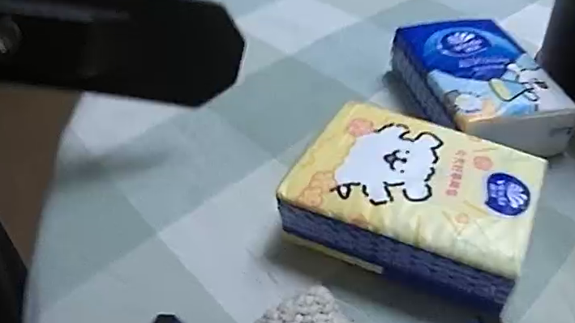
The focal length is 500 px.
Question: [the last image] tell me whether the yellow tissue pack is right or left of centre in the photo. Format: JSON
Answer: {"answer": "right"}

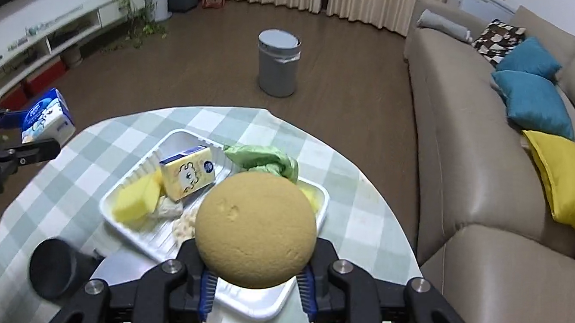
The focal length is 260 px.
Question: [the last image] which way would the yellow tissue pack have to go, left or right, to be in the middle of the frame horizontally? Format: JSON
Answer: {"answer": "right"}

